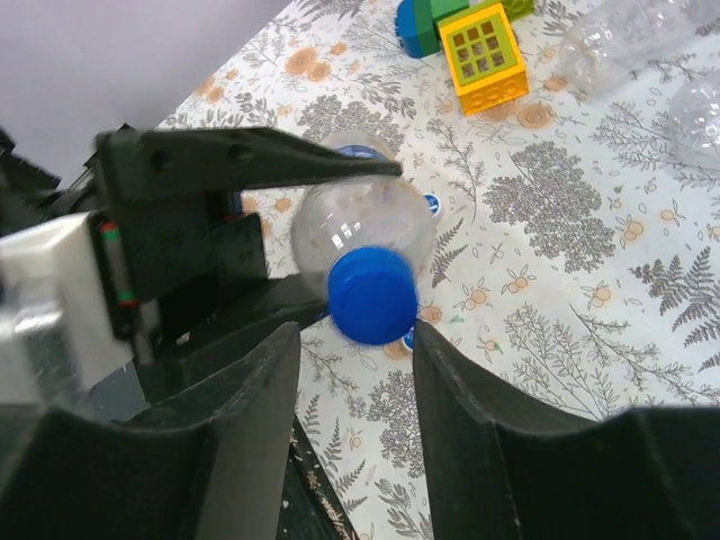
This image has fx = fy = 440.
(1) If the bottle at (693,126) and the blue cap at (371,281) got mixed up and traded places, where would the blue cap at (371,281) sit relative to the bottle at (693,126) afterward, right or left?
Solution: right
(2) Suppose the bottle at (693,126) is rotated so it points at the blue cap at (371,281). Does it then point right or left in the camera's view?
Solution: left
(3) Lowering the maximum range of a depth filter until one of the bottle at (693,126) or the blue cap at (371,281) is dropped, which goes first?
Solution: the bottle
